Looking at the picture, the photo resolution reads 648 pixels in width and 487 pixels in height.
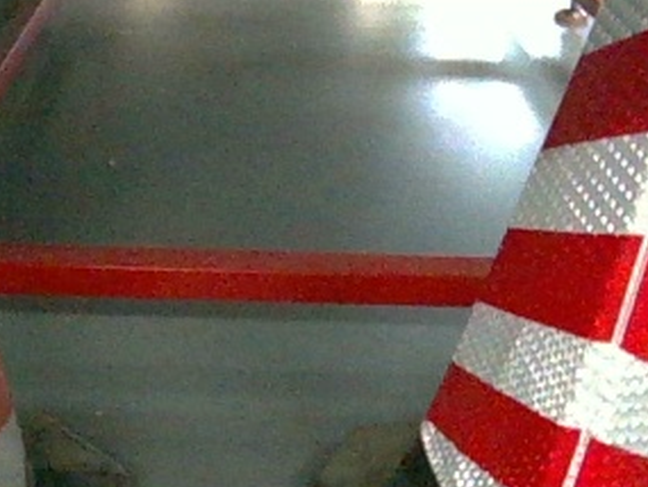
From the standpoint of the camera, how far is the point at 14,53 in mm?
1375

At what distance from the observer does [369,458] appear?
85.4cm

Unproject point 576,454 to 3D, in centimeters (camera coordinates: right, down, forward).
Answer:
(15.4, 13.1, 59.4)

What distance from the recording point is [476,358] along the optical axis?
696 mm

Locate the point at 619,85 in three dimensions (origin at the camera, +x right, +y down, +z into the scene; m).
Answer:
(0.167, -0.091, 0.557)

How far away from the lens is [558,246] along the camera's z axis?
0.604 meters

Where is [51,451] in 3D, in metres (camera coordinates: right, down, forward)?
(-0.235, 0.180, 0.771)

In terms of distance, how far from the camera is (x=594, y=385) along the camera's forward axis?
577 mm

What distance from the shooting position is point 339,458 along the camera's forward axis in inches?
33.67

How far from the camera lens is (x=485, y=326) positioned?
68.7cm

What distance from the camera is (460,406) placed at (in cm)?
71.6

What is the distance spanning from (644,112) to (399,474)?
16.06 inches

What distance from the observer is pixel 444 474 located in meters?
0.728
